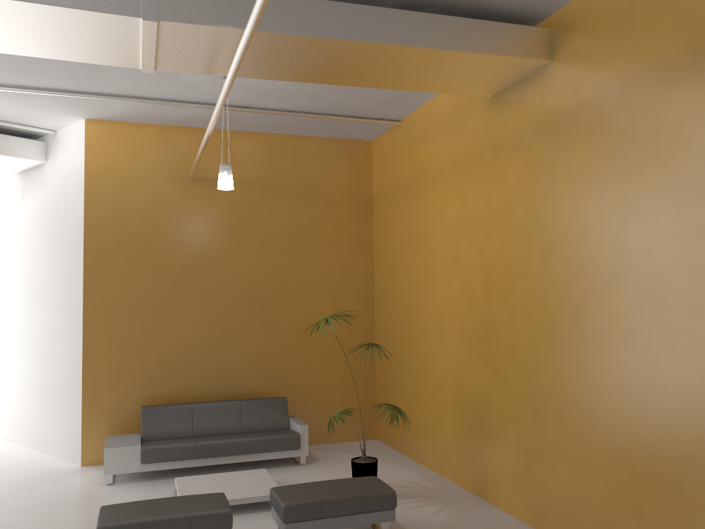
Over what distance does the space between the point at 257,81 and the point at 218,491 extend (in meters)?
4.38

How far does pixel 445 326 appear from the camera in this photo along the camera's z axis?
7.21 m

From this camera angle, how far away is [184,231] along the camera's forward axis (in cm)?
853

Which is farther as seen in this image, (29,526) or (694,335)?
(29,526)

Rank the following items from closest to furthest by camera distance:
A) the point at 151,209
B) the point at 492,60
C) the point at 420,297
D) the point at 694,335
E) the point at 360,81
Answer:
the point at 694,335 → the point at 492,60 → the point at 360,81 → the point at 420,297 → the point at 151,209

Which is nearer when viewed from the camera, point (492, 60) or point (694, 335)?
point (694, 335)

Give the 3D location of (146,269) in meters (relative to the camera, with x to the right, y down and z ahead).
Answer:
(-2.75, 0.06, 8.34)

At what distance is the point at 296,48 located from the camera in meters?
4.88

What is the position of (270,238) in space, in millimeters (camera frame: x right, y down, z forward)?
(-1176, -377, 8915)

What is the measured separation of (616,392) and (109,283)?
6.31 m

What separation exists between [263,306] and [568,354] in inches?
188

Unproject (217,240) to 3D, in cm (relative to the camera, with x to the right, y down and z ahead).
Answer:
(-188, -33, 867)

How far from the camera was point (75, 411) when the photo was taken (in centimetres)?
809

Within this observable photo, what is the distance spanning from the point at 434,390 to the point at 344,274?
8.21 ft

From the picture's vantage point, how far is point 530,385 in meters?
5.62

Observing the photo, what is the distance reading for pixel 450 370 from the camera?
7.08 meters

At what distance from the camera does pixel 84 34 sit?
4.53 m

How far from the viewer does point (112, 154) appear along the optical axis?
8.29 metres

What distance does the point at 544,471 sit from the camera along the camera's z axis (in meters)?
5.43

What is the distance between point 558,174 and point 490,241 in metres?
1.20

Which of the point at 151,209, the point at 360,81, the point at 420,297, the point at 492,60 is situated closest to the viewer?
the point at 492,60

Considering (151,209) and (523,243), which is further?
(151,209)

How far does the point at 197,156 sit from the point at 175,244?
65.9 inches
